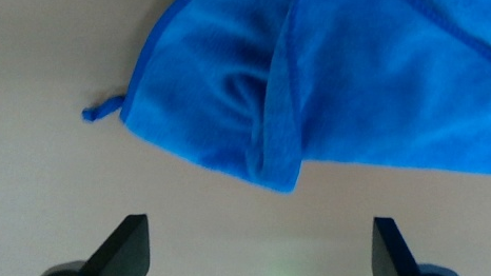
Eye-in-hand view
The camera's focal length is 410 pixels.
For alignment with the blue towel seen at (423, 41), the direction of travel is right.
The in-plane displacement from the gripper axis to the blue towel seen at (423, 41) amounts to 8 cm to the right and 7 cm up.
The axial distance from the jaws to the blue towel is 5 cm.
